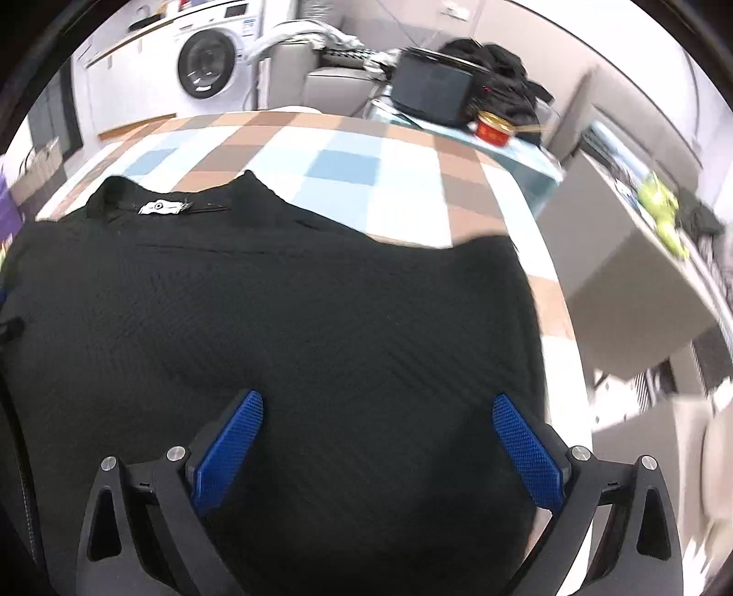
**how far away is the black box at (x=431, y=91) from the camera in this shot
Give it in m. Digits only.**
0.633

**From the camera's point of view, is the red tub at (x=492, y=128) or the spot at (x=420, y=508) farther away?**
red tub at (x=492, y=128)

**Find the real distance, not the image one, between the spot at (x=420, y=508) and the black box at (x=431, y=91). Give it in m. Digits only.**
0.943

